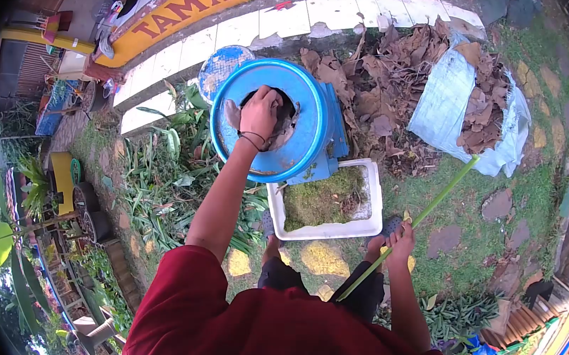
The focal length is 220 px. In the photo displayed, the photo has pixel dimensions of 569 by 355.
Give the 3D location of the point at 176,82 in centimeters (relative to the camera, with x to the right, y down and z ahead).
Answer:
(-82.8, -71.6, 137.8)

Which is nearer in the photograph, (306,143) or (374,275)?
(306,143)

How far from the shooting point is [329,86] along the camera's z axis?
32.06 inches

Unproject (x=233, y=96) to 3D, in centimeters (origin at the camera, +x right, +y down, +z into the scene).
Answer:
(-13.5, -21.0, 53.1)

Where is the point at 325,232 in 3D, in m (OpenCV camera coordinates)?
(0.237, 0.321, 1.231)

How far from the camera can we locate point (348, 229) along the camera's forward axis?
1180 mm

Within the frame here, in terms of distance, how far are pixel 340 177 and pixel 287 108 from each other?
720 mm

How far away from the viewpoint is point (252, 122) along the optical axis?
48.7 centimetres

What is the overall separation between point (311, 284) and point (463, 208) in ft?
3.924

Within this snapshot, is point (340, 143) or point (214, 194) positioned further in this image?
point (340, 143)

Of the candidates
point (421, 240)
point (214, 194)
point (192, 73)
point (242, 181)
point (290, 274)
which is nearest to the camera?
point (214, 194)

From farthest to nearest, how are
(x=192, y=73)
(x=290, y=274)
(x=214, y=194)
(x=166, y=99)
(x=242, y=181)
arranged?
1. (x=166, y=99)
2. (x=192, y=73)
3. (x=290, y=274)
4. (x=242, y=181)
5. (x=214, y=194)

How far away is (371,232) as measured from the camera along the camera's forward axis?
111.2 centimetres

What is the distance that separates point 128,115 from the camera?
1633 mm

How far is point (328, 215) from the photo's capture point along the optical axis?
1.308 meters

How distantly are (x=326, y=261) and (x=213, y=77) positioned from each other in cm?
131.6

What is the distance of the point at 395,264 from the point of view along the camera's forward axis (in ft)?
1.562

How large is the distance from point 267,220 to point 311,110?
103.9 centimetres

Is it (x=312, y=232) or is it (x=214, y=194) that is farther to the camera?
(x=312, y=232)

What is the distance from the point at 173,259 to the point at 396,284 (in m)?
0.503

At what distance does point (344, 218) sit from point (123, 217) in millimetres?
2403

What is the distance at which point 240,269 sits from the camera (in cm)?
160.1

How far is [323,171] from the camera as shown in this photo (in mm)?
794
